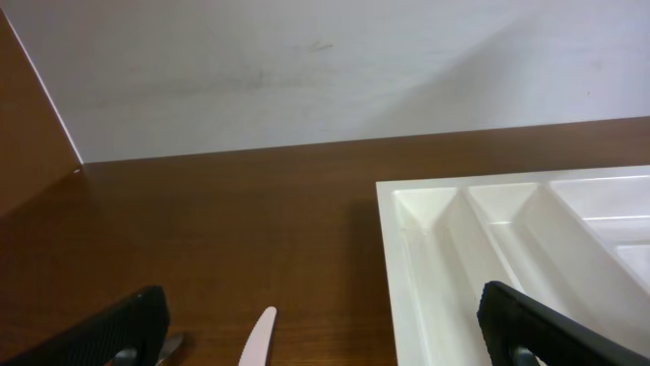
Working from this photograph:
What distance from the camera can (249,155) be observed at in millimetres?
610

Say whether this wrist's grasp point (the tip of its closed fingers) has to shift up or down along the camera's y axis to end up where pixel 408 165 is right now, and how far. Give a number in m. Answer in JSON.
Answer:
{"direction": "up", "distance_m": 0.063}

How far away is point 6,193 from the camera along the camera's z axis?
518 mm

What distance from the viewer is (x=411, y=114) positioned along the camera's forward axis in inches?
23.29

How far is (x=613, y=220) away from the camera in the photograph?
1.156ft

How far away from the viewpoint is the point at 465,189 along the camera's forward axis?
35.8cm

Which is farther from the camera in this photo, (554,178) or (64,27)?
(64,27)

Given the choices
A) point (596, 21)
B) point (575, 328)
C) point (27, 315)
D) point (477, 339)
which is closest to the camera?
point (575, 328)

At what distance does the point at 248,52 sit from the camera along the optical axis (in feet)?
1.81

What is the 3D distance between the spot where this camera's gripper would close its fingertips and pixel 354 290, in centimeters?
22.7

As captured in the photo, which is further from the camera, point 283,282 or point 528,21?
point 528,21

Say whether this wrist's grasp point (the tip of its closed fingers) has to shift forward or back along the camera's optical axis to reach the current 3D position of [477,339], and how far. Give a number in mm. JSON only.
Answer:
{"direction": "forward", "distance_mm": 163}

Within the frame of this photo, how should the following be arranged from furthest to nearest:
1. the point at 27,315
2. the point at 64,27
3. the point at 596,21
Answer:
1. the point at 64,27
2. the point at 596,21
3. the point at 27,315

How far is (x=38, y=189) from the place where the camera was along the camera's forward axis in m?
0.57

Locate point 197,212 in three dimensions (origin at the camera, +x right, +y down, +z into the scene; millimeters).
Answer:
(-179, 40, 458)

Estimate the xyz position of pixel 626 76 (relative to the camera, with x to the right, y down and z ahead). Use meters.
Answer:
(0.501, -0.179, 0.545)

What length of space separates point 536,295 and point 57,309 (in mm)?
459

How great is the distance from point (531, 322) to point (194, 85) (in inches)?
24.13

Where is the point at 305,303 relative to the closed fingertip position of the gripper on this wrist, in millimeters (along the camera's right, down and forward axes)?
(-19, 77, 209)

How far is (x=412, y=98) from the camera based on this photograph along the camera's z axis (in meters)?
0.58

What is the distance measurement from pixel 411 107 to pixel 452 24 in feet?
0.47

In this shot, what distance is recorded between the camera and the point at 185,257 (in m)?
0.38

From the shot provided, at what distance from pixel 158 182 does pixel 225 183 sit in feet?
0.41

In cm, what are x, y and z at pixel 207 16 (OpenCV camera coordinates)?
(-19.1, -26.9, 52.7)

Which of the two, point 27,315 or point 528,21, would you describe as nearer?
point 27,315

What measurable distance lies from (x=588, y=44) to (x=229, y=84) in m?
0.60

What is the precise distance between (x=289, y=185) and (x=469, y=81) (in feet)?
1.16
